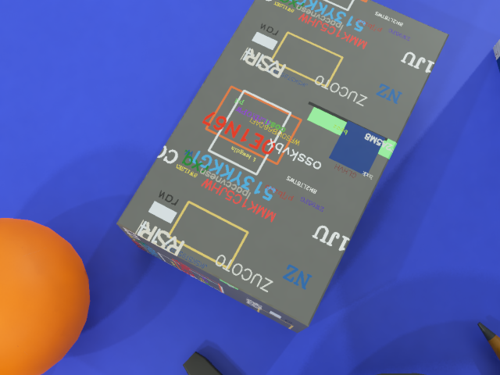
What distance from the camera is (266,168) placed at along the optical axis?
10.77 inches

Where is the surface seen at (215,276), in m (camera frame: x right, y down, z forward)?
(-0.016, 0.041, 0.258)

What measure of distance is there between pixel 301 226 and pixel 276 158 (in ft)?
0.119

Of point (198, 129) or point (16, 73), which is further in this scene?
point (16, 73)

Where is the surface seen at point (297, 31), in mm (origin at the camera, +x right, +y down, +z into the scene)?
(25, -84, 297)

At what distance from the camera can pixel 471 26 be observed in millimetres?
368

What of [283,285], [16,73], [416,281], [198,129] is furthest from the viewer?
[16,73]

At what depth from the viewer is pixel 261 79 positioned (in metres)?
0.288

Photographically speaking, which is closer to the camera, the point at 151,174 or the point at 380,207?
the point at 151,174

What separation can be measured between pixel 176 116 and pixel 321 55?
103mm

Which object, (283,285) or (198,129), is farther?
(198,129)

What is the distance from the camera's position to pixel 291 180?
0.892 feet

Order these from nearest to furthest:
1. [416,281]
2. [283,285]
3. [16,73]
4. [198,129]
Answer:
1. [283,285]
2. [198,129]
3. [416,281]
4. [16,73]

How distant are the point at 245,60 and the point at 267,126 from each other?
0.039 m

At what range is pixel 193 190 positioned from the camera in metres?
0.270

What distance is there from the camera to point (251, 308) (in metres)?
0.308

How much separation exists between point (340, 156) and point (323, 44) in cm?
6.4

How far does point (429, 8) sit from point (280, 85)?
150 mm

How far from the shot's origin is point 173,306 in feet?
1.023

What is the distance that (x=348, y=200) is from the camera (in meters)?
0.269

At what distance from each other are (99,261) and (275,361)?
0.376ft

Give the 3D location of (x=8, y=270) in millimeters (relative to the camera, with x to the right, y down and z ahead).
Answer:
(-107, 37, 245)

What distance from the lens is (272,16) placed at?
0.300 meters
